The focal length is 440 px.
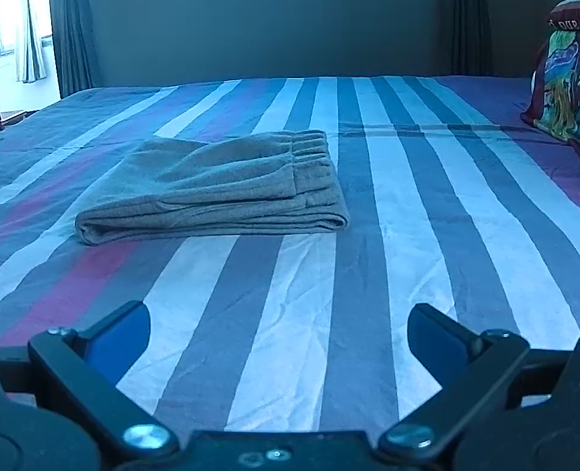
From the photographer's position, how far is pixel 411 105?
0.95m

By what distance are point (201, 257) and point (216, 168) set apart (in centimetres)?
16.3

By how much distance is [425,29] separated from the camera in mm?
1867

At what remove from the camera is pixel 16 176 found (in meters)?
0.66

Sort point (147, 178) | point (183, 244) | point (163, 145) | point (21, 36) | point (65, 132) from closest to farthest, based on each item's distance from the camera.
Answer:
1. point (183, 244)
2. point (147, 178)
3. point (163, 145)
4. point (65, 132)
5. point (21, 36)

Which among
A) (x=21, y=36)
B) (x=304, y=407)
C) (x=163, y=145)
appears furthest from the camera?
(x=21, y=36)

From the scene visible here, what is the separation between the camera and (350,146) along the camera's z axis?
2.291ft

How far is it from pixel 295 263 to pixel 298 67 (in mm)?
1718

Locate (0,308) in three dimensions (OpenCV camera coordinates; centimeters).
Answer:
(-26.4, 7.1, 34.9)

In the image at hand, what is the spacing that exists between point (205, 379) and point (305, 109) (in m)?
0.73

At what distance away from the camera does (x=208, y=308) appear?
1.212ft

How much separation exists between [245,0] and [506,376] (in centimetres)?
208.4

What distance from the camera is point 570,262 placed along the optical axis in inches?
14.96

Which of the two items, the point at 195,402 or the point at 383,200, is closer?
the point at 195,402

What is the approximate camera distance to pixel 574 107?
2.347 ft

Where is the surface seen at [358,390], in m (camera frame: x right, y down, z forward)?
(0.045, 0.102, 0.281)

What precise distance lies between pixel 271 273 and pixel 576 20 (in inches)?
31.58

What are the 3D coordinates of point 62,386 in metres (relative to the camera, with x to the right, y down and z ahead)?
(-0.041, 0.028, 0.071)

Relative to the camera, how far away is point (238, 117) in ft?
2.92

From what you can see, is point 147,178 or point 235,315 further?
point 147,178

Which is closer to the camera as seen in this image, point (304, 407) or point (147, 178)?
point (304, 407)

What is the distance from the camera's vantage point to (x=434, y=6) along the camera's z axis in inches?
71.66

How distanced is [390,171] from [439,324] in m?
0.51
